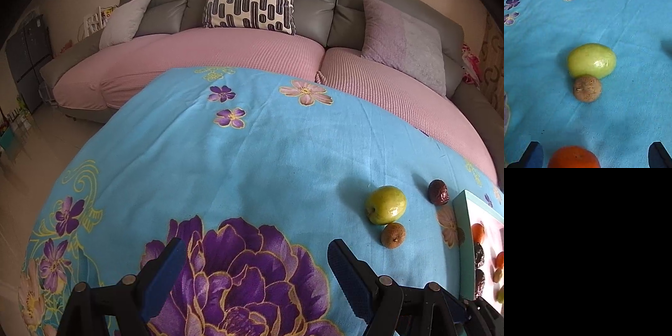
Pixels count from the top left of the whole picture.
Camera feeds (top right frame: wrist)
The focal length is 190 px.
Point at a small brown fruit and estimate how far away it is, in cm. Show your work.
Location: (588, 88)
Edge pixels: (573, 89), (601, 89)
Size in pixels = 601 − 573 = 28 px
True size ≈ 2.6 cm
Depth = focal length × true size ÷ size in pixels = 190 × 2.6 ÷ 28 = 17.6 cm
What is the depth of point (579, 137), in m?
0.159
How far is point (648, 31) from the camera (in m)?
0.233
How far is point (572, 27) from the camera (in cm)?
25.4
